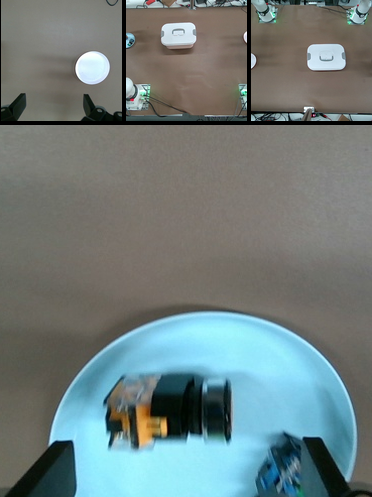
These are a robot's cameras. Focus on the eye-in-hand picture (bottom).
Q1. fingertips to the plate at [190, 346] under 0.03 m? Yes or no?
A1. No.

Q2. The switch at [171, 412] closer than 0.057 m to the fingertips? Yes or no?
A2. Yes.

